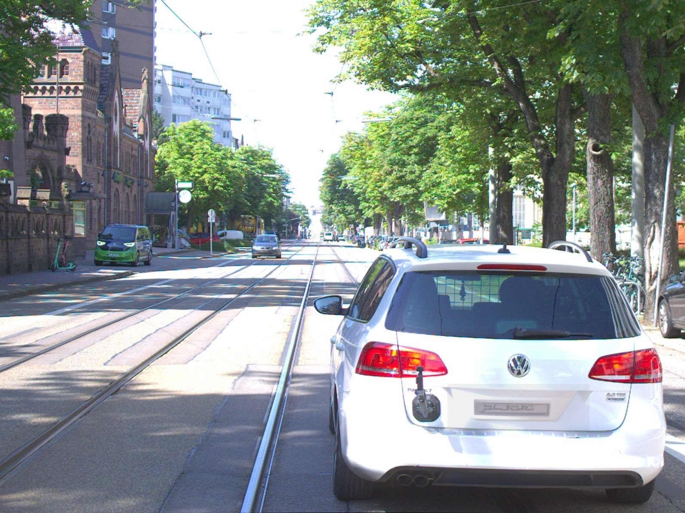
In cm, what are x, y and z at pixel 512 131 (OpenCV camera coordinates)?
(555, -405, 4770)

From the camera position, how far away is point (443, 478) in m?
6.69

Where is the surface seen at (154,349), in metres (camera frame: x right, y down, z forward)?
(-2.31, 1.14, 18.05)

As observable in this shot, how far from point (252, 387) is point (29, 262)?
3529 cm

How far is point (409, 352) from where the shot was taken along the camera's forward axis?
22.6 feet

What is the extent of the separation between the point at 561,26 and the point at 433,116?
150 feet

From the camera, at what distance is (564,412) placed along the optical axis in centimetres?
677

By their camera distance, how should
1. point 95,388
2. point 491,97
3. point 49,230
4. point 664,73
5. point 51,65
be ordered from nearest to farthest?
point 95,388 → point 664,73 → point 51,65 → point 491,97 → point 49,230

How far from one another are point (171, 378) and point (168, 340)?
5012 millimetres

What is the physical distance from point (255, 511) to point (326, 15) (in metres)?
40.6

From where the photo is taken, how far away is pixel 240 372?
1540 cm

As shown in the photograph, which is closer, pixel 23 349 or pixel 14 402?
pixel 14 402

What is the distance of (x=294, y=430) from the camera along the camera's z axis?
11.1 meters

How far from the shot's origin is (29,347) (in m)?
18.7

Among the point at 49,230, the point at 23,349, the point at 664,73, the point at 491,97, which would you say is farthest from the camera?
the point at 49,230

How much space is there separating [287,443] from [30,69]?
27.0m

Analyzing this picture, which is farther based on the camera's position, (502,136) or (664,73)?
(502,136)

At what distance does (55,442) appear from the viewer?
10619mm

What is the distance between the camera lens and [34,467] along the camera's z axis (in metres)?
9.24

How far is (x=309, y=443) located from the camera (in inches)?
408

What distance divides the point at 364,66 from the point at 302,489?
37.3 m

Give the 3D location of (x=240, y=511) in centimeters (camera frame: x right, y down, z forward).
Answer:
(-55, 137, 794)

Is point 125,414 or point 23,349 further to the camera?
point 23,349
